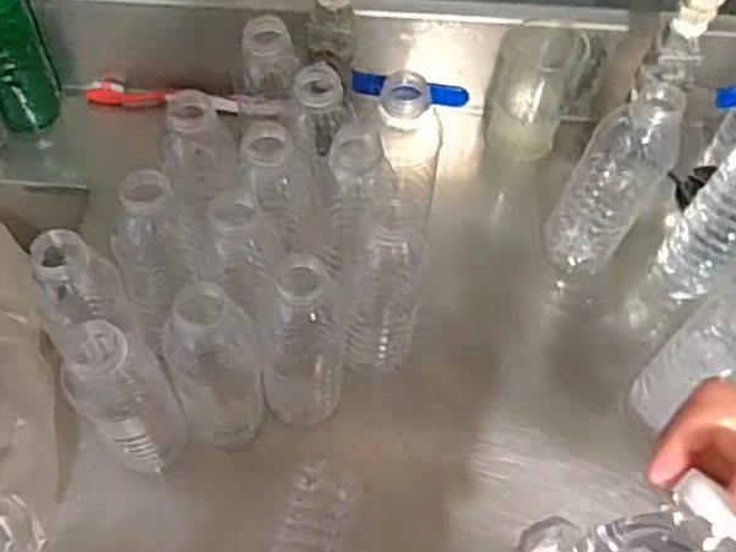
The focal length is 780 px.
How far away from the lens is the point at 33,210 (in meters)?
0.684

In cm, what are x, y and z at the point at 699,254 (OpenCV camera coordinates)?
(24.8, -1.4, 61.4)

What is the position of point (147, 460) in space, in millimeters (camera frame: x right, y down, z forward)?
(-158, 132, 535)

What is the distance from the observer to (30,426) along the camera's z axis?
45.0 centimetres

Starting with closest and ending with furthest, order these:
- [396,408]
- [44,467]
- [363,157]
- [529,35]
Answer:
1. [44,467]
2. [363,157]
3. [396,408]
4. [529,35]

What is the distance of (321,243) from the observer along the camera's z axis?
540 mm

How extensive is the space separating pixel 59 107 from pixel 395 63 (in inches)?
13.82

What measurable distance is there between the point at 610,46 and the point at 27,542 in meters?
0.584

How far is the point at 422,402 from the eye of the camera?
0.591m

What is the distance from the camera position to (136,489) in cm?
53.4

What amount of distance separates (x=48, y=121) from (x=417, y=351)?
40.6cm

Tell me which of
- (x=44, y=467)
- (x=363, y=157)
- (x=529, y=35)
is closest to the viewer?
(x=44, y=467)

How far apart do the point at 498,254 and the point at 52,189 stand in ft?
1.356

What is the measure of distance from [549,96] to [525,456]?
307 millimetres

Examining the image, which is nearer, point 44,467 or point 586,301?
point 44,467

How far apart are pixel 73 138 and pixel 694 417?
646mm

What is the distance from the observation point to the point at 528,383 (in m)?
0.715

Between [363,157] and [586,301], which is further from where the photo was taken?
[586,301]

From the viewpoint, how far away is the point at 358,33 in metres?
0.853

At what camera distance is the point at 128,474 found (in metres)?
0.533

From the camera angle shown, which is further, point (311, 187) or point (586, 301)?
point (586, 301)

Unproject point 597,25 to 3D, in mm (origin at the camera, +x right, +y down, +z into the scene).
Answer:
(182, -199, 665)

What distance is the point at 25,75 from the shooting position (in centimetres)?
66.7
